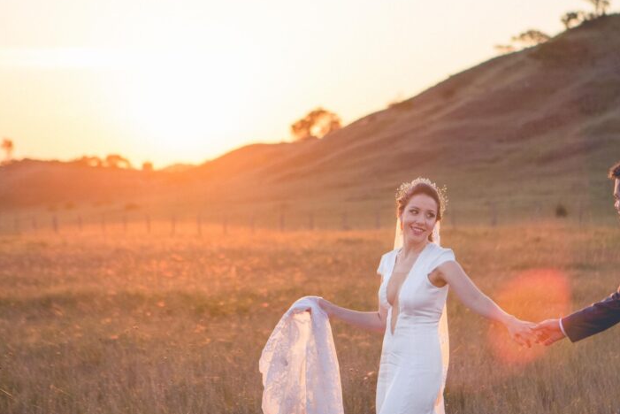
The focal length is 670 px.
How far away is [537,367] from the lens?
785cm

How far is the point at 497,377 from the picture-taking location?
7437 mm

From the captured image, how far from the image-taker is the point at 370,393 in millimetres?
7039

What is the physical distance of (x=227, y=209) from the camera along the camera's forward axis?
6712 cm

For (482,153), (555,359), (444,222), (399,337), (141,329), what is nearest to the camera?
(399,337)

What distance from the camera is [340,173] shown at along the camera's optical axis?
7987cm

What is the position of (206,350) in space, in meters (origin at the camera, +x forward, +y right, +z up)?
(9.16, -1.40, -1.96)

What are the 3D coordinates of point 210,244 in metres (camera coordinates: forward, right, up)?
(29.38, -4.27, -1.64)

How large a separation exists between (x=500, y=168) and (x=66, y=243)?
4581 cm

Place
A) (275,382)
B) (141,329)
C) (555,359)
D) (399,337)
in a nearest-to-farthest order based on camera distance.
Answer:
(399,337) < (275,382) < (555,359) < (141,329)

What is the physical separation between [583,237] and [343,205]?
35.0 m

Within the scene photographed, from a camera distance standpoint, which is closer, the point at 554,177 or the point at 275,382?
the point at 275,382

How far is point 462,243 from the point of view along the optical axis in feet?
75.5

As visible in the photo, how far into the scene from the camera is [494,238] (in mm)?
24926

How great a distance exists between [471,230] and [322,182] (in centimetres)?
4795

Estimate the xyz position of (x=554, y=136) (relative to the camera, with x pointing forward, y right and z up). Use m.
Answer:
(72.80, 27.36, 7.90)

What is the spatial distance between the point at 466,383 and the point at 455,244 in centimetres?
1578

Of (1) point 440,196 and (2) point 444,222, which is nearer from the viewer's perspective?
(1) point 440,196

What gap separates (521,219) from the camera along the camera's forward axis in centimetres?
3768

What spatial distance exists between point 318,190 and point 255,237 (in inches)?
1480

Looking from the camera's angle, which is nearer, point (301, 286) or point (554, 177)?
point (301, 286)

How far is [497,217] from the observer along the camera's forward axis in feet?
132

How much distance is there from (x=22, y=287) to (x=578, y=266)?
13618 mm
